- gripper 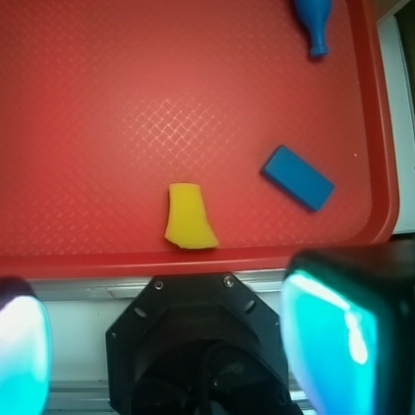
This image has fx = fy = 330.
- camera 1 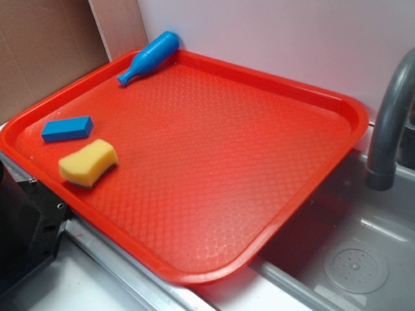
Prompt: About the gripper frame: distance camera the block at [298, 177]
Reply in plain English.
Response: About 30.2 cm from the camera.

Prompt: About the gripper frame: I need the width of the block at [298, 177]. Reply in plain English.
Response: About 3.4 cm across.

